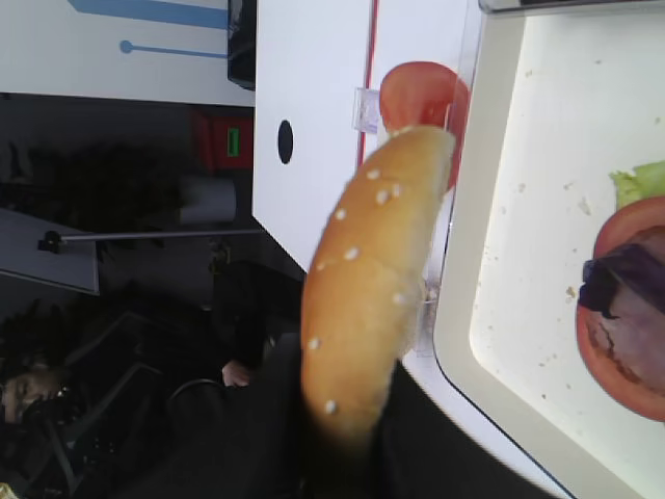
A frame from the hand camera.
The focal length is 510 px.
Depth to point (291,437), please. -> I'd say 3.5 in.
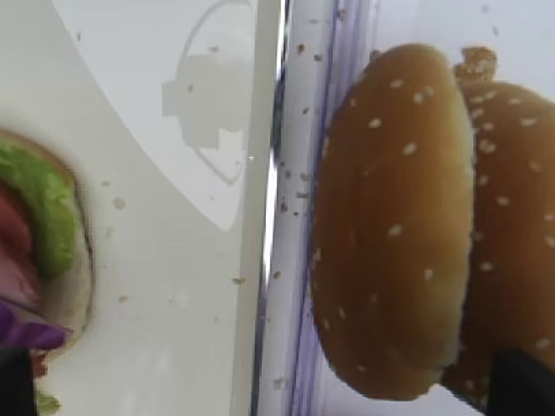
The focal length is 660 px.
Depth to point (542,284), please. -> I'd say 5.3 in.
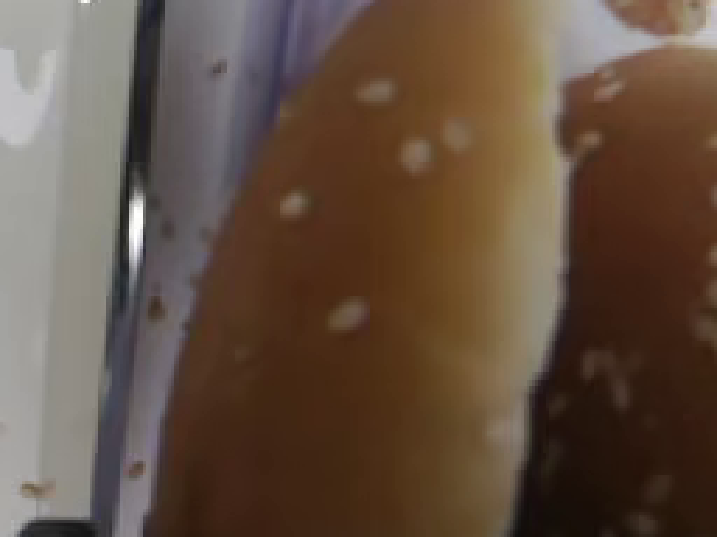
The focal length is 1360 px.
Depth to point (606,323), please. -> I'd say 4.4 in.
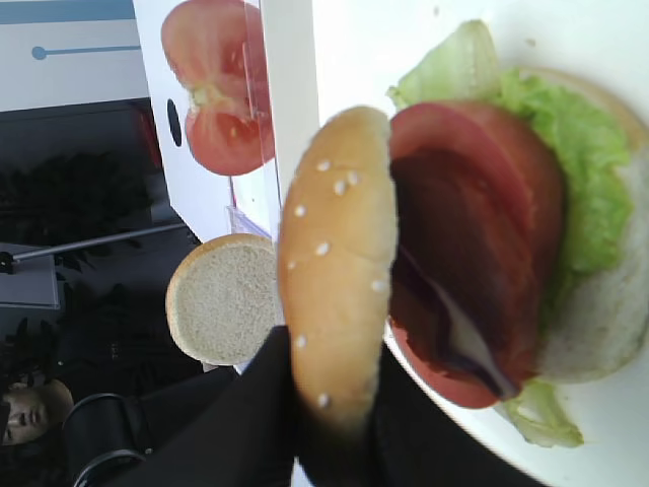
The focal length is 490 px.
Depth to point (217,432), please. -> I'd say 2.9 in.
